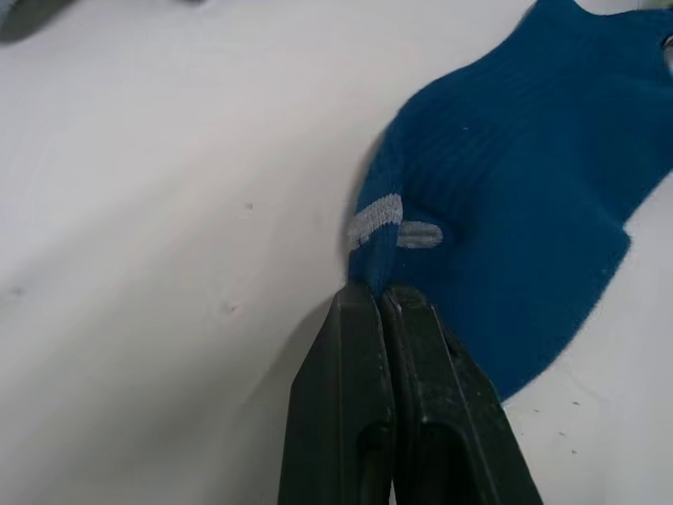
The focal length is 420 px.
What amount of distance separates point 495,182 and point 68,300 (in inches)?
4.42

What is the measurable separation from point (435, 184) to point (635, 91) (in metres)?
0.105

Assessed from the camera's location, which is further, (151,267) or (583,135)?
(583,135)

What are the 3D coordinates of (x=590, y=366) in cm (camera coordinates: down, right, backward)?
(3.1, 6.7, -10.9)

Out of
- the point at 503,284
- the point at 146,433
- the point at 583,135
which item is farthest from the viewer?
the point at 583,135

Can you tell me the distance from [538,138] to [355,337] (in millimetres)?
105

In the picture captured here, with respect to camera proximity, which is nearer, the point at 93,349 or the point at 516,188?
the point at 93,349

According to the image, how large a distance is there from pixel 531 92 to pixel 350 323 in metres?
0.126

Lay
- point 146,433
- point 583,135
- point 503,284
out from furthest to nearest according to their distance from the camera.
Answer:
point 583,135 → point 503,284 → point 146,433

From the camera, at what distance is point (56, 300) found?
0.093 metres

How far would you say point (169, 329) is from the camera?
3.73 inches

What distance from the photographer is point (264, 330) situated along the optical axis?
3.88 inches

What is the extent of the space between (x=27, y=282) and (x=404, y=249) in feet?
0.289

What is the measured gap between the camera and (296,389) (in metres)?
0.065

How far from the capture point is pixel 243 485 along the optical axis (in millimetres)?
83

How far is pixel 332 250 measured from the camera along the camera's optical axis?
110mm

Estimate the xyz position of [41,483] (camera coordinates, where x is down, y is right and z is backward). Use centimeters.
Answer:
(4.4, -5.5, -7.7)

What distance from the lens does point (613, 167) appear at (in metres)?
0.138

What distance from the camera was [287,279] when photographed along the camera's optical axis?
0.105m

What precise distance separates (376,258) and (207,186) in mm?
51

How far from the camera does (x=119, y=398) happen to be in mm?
86

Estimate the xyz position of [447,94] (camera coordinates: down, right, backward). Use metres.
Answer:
(-0.051, 0.037, -0.137)
